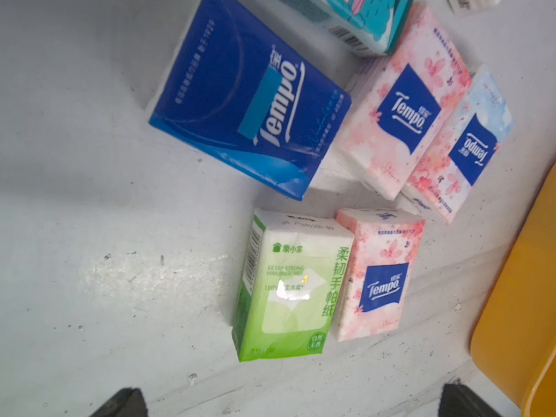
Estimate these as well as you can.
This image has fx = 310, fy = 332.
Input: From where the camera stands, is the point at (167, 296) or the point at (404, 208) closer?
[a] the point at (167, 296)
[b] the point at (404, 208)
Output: [a]
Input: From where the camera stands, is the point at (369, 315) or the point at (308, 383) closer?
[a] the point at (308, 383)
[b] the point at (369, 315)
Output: [b]
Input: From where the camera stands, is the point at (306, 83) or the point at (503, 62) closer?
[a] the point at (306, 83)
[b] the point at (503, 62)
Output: [a]
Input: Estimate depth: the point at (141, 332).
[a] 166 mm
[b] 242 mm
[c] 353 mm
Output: [a]
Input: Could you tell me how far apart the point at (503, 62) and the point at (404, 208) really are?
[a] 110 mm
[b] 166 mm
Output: [a]
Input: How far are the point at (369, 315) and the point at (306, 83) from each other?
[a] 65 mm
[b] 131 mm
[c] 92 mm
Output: [b]
